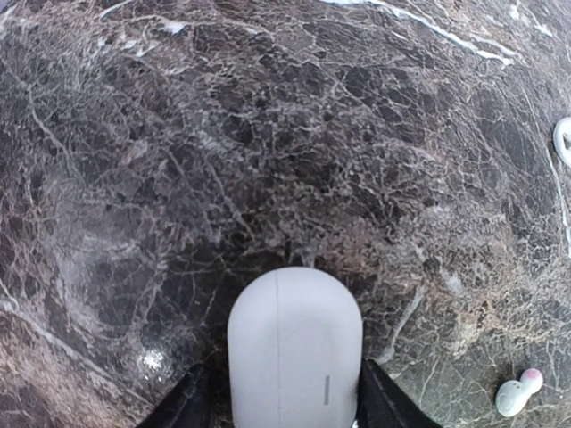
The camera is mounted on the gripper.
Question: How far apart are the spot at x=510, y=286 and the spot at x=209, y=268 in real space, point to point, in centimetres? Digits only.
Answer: 12.5

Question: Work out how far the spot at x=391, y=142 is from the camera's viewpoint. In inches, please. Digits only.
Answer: 4.1

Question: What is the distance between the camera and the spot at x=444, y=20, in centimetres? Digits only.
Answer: 11.2

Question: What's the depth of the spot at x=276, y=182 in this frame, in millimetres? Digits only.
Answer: 101

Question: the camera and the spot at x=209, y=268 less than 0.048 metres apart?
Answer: no

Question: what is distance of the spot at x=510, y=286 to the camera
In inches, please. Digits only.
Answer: 4.1

